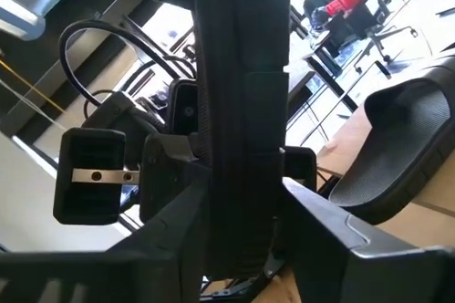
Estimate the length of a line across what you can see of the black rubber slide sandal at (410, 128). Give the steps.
Physical span ≈ 10.1 cm
Opposite edges: (370, 96), (446, 157)
Span in the image = √((446 − 370)² + (157 − 96)²) = 97 px
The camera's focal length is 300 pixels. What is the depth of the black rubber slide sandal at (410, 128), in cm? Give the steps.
Distance = focal length × physical span / span in the image = 300 × 10.1 / 97 = 31.2 cm
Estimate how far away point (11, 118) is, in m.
3.09
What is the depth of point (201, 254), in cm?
8.2
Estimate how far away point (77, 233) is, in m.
3.05
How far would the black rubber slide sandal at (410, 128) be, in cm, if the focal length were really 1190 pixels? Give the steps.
Distance = focal length × physical span / span in the image = 1190 × 10.1 / 97 = 123.9 cm
